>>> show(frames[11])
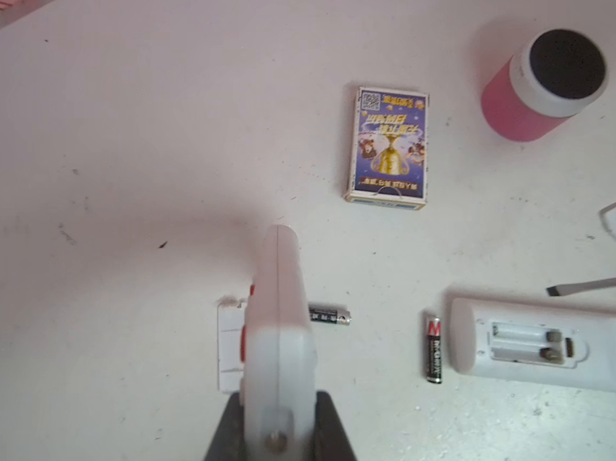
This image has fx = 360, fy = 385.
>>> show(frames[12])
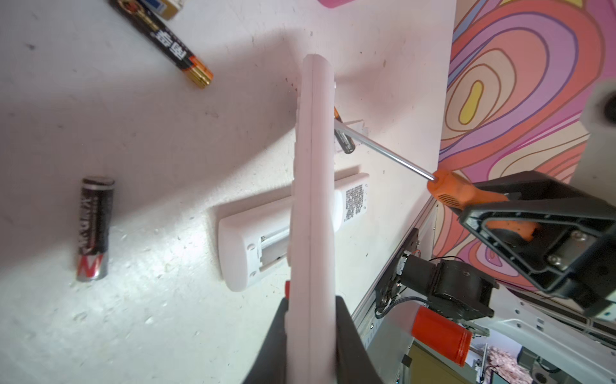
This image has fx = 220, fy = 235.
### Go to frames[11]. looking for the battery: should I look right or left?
right

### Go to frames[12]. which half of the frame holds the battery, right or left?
left

